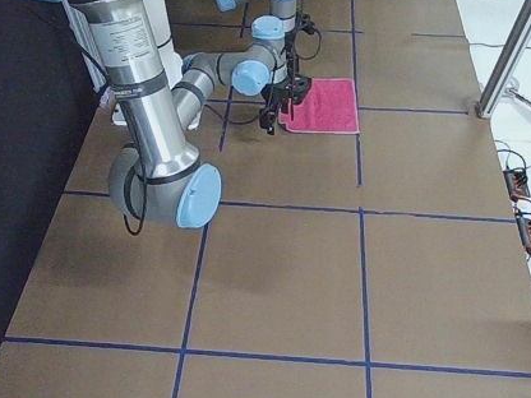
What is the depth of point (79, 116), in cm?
153.8
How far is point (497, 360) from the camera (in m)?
1.008
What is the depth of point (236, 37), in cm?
165.9
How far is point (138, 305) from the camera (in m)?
1.081
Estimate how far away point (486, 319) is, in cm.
106.1
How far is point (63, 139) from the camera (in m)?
1.457
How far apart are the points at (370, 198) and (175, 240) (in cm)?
52.4
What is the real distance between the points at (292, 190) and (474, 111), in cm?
63.8
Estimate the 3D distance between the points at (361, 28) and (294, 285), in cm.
106.6
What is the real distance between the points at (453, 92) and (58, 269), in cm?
127.0
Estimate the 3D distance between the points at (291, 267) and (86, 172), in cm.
63.6
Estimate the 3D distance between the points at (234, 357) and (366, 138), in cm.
74.7
